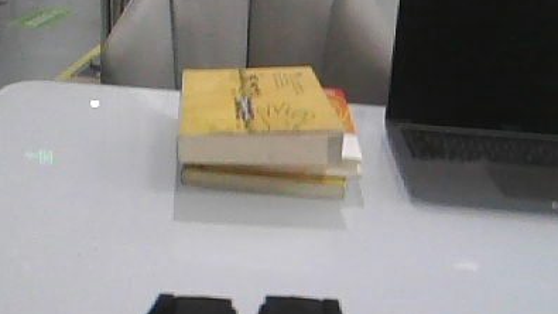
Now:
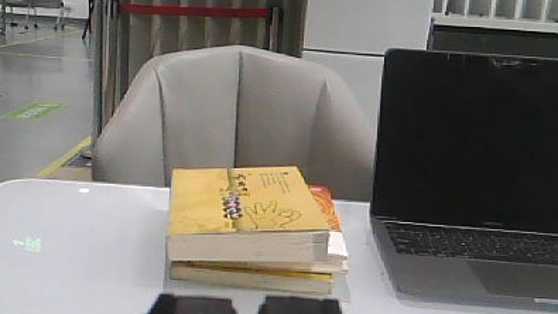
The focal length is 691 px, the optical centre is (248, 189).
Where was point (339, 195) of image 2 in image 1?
[354, 99]
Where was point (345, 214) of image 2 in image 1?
[360, 118]
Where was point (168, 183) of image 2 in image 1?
[179, 84]
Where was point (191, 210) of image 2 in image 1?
[202, 111]
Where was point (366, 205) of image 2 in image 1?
[382, 109]
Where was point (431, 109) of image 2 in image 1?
[453, 7]
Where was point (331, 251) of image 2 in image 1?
[345, 154]
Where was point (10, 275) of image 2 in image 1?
[20, 178]
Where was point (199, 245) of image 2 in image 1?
[210, 148]
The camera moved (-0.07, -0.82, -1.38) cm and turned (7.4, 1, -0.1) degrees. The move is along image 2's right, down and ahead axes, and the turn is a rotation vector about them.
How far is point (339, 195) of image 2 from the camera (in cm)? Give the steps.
Match in image 1: (354, 99)
Lens distortion: small
Corrected for the turn = (354, 99) rotated by (-7.4, -1, 0.1) degrees = (341, 189)
Shift in y = 189 − 195 = -6 px, too small to triangulate
Depth ≈ 113.2 cm
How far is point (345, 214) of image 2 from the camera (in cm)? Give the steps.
Match in image 1: (360, 118)
Lens distortion: small
Corrected for the turn = (360, 118) rotated by (-7.4, -1, 0.1) degrees = (347, 208)
Shift in y = 208 − 214 = -6 px, too small to triangulate
Depth ≈ 86.8 cm
